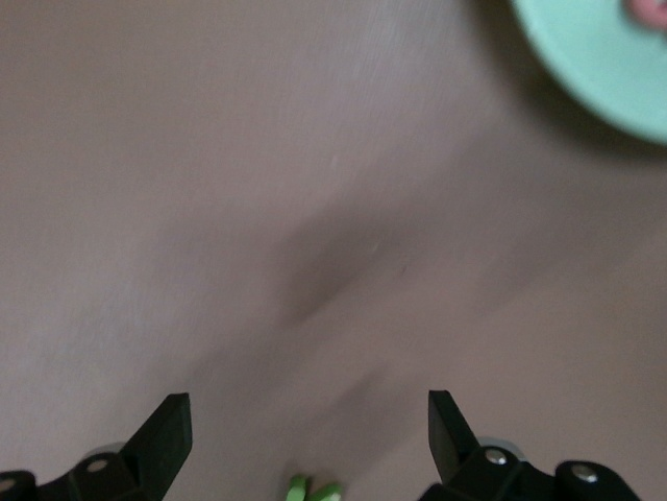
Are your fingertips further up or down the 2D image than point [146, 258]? Down.
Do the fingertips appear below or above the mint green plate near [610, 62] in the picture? Below.
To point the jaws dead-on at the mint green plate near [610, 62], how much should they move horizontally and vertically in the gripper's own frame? 13.3 centimeters right, then 14.2 centimeters up.
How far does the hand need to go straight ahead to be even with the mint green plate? Approx. 2.9 centimeters.
